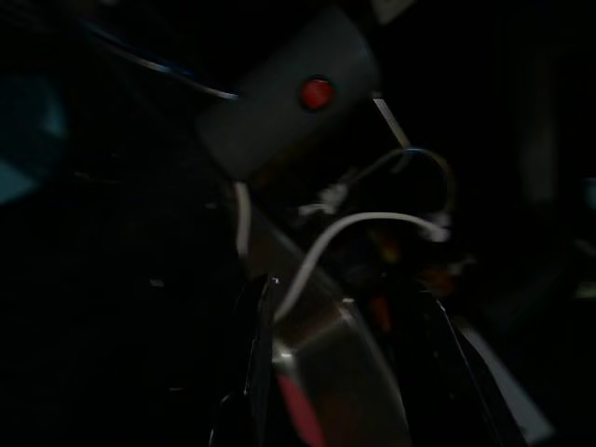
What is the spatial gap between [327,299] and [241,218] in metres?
0.30

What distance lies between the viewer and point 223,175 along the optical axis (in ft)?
1.78

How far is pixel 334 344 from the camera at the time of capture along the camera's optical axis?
0.79 m

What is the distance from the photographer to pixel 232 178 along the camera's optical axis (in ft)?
1.78

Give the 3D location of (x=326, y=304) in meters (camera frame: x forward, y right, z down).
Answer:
(0.788, 0.051, 0.169)

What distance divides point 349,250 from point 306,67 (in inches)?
18.57

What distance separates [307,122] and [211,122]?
0.12 m

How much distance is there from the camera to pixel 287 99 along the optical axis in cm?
48.0

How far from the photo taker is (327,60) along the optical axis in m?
0.47

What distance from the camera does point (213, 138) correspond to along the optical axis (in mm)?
492

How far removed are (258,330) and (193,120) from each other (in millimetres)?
469

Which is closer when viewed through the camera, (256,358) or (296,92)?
(256,358)

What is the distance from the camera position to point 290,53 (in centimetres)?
47.4

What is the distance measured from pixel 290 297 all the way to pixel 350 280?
1.262ft

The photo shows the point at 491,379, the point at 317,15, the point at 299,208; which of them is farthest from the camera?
the point at 299,208

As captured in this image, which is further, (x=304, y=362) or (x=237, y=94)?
(x=304, y=362)

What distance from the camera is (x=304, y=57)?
1.536ft

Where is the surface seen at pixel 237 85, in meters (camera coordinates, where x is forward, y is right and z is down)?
(0.492, -0.083, -0.179)

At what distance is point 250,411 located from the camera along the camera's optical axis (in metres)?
0.06

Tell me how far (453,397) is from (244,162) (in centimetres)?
47.8

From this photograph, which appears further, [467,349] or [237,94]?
[237,94]

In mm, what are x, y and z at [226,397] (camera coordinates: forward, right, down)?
(63, -13, 29)

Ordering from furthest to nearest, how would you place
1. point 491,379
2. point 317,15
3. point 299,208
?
point 299,208, point 317,15, point 491,379
